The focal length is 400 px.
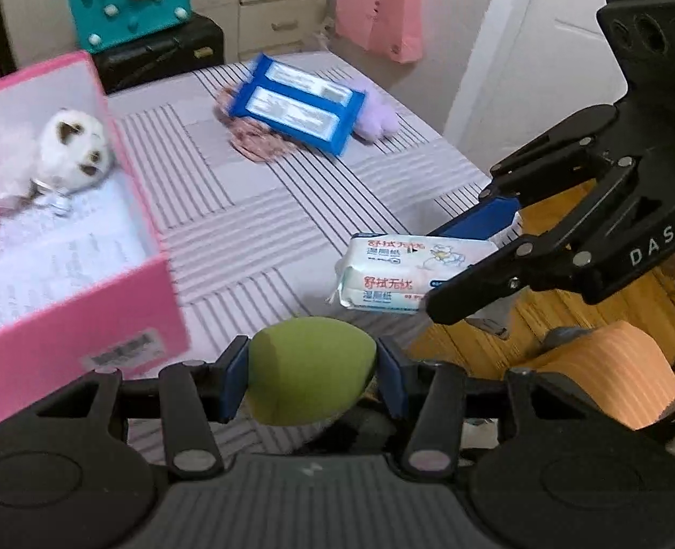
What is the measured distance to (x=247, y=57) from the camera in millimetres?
1200

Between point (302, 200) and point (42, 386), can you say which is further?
point (302, 200)

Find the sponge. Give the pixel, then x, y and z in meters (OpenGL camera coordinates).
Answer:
(311, 371), at (-0.008, -0.031, -0.126)

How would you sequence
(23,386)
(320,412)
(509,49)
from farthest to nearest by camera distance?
(509,49)
(23,386)
(320,412)

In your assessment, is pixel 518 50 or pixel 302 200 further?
pixel 518 50

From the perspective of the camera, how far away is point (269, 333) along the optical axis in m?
0.13

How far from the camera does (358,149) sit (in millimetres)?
424

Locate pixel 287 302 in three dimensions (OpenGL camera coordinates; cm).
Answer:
(-3.8, -2.1, -30.1)

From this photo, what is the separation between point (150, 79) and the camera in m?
0.83

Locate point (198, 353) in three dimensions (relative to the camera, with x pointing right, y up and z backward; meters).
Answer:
(-0.096, -0.056, -0.263)

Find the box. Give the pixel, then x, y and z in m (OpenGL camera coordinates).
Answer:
(37,328), at (-0.139, -0.028, -0.148)

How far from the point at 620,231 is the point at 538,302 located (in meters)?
1.20

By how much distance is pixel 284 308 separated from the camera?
0.978ft

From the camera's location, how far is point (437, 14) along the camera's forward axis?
0.86 m

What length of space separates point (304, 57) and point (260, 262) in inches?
15.42

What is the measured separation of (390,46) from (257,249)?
35.18 inches

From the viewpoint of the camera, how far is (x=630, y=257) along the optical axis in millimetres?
114

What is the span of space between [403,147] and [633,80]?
0.31 meters

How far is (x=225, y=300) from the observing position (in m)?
0.29
